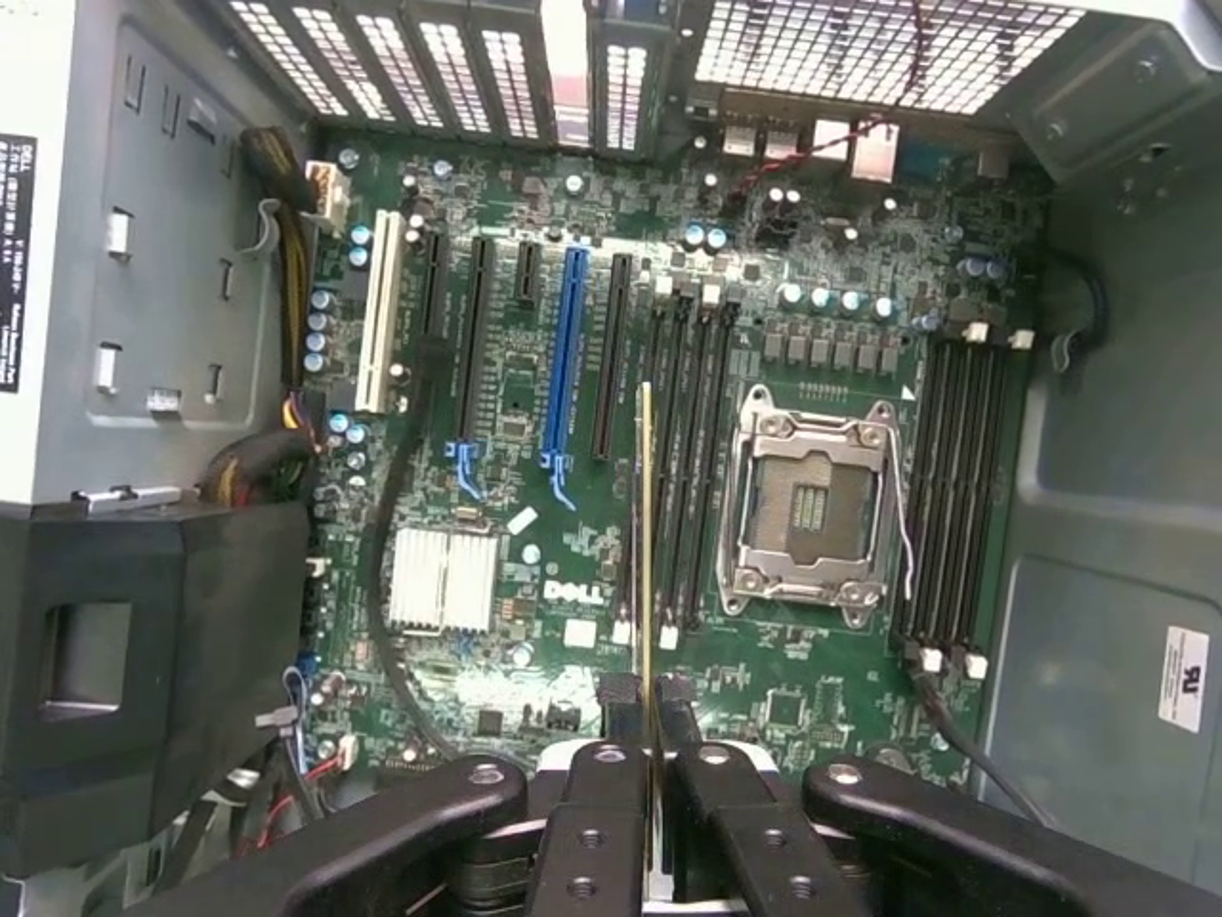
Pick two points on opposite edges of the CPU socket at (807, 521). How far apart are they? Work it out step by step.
True size ≈ 8.3 cm
Edges: (797, 600), (821, 416)
Size in pixels = √((821 - 797)² + (600 - 416)²) = 186 px
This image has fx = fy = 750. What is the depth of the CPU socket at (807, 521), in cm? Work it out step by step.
Distance from the camera = focal length × true size / size in pixels = 750 × 8.3 / 186 = 33.5 cm
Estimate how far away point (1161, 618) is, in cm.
24.7
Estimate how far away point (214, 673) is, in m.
0.25
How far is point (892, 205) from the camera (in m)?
0.33
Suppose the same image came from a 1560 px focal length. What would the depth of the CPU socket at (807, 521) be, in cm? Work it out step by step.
Distance from the camera = focal length × true size / size in pixels = 1560 × 8.3 / 186 = 69.6 cm
